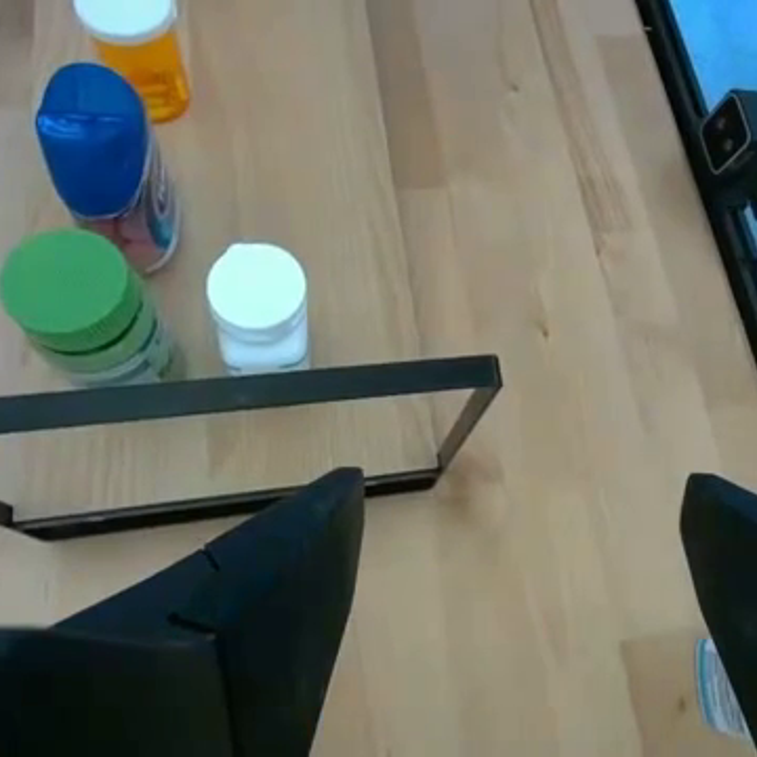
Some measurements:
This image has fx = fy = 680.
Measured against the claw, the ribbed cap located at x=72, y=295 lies left.
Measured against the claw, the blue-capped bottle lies left.
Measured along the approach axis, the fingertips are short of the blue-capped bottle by 0.197 metres.
